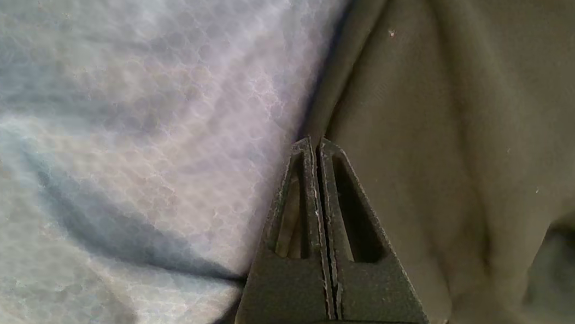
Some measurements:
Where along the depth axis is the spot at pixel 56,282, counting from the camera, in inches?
Approx. 6.7 in.

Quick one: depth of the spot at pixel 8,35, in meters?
Approx. 0.135 m.

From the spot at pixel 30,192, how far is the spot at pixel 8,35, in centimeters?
Approx. 6.2 cm.

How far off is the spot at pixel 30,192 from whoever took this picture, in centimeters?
Approx. 14.3 cm.

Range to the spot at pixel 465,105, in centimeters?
Approx. 18.6 cm.

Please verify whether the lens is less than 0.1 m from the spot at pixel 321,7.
No.

